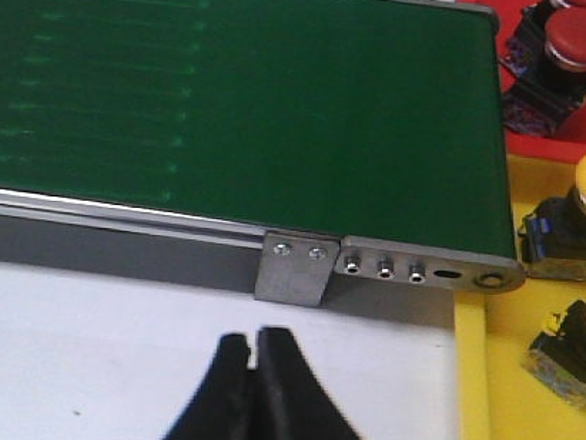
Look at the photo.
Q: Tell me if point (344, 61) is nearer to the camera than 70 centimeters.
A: yes
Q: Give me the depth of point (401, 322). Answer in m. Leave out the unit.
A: 0.361
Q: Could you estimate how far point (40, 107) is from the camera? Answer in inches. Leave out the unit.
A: 12.4
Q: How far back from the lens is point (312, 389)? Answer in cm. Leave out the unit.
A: 9.4
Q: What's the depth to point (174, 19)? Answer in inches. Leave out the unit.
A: 13.8
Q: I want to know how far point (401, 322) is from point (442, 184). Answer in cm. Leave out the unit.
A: 8.0
